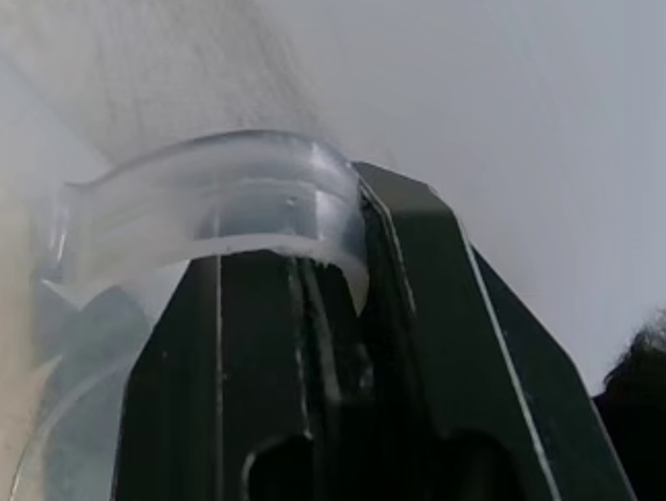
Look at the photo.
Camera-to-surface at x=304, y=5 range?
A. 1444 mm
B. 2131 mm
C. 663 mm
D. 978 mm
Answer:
C
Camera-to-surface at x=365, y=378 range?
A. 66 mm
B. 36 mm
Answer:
A
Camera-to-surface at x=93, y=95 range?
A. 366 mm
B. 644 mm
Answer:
B
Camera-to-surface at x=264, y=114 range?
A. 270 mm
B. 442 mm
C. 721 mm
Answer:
C
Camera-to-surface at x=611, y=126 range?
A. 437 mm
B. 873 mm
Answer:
B
